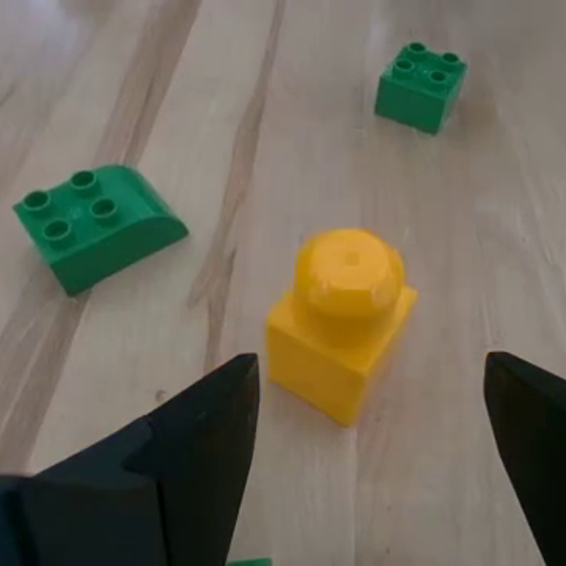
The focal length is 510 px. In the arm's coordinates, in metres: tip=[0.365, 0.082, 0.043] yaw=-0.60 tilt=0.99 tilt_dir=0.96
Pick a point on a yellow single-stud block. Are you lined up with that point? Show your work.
Yellow single-stud block: pixel (340, 321)
Going straight down, the gripper lands at: (361, 418)
Gap right in the image: about -0.007 m
Gap up in the image: about 0.009 m
Image right, in the arm's axes = (cos(yaw), sin(yaw)) = (cos(-0.60), sin(-0.60)) = (0.825, -0.565)
Image up, in the arm's axes = (-sin(yaw), cos(yaw)) = (0.565, 0.825)
Move = gap right * image right + gap up * image up = -0.007 * (0.825, -0.565) + 0.009 * (0.565, 0.825) = (-0.001, 0.011) m
Goal = tip + move = (0.365, 0.082) + (-0.001, 0.011) = (0.364, 0.093) m
Distance to move = sqrt((-0.001)^2 + 0.011^2) = 0.011 m
Lined up (within 0.02 m)? 0.011 < 0.02, so yes
